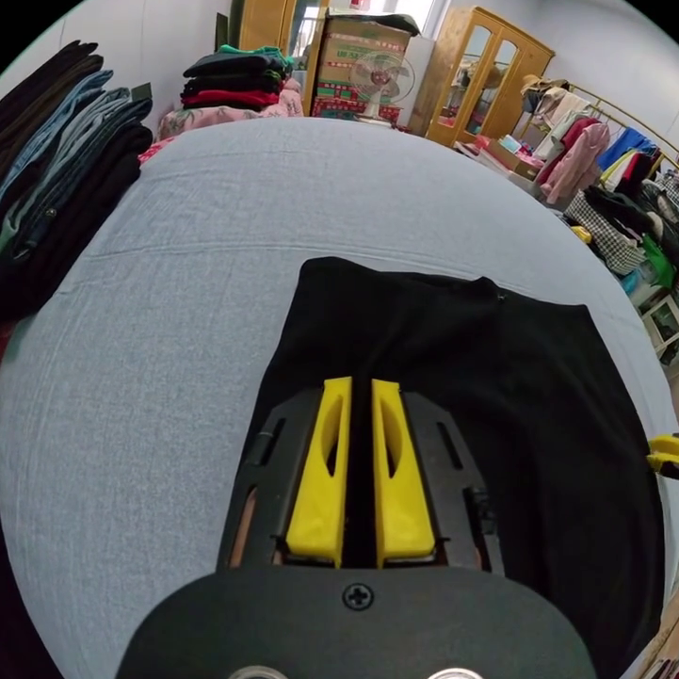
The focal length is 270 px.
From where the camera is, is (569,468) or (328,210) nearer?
(569,468)

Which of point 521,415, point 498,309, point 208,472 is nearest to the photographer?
point 208,472

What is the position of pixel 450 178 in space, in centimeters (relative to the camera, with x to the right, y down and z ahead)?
(21.0, -32.8, 45.8)

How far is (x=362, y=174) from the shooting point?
1.265 ft

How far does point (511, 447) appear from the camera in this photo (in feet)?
0.564

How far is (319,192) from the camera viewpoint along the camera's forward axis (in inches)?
13.06

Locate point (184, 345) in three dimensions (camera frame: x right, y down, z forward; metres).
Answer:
(-0.119, 0.000, 0.187)

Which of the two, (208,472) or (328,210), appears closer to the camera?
(208,472)

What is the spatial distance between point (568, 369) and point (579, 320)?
112 mm

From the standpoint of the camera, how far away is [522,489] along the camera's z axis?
155 millimetres

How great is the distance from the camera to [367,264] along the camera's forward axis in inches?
10.17

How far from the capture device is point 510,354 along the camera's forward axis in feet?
0.725

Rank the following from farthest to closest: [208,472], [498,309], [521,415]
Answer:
1. [498,309]
2. [521,415]
3. [208,472]

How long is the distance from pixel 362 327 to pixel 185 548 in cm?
19.8

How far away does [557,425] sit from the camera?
18.8 centimetres

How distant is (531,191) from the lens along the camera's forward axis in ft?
6.022

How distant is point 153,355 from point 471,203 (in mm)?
491

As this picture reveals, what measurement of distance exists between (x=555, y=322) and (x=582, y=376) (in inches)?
2.79

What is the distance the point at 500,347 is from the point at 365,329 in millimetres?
131

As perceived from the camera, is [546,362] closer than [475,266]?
Yes

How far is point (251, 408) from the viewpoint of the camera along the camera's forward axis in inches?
6.60

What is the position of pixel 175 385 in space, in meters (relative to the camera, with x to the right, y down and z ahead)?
(-0.117, 0.028, 0.169)

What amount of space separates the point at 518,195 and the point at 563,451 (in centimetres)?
62.7
